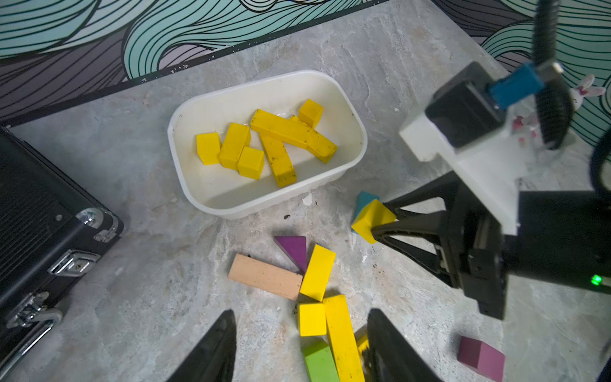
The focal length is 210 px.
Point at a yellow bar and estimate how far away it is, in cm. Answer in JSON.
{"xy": [342, 333], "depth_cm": 25.5}
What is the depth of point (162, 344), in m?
0.24
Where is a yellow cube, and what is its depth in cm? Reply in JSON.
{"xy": [313, 319], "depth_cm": 24.4}
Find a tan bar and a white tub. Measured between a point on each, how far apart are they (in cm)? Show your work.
Tan bar: pixel (264, 276), depth ~ 26.7 cm
White tub: pixel (356, 132), depth ~ 30.8 cm
Difference in the image plane ~ 21.8 cm
Depth difference = 30.8 - 26.7 = 4.1 cm
Distance = sqrt(difference in the image plane**2 + depth difference**2) = sqrt(21.8**2 + 4.1**2) = 22.2 cm
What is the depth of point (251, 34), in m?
0.45
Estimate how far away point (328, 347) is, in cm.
23.6
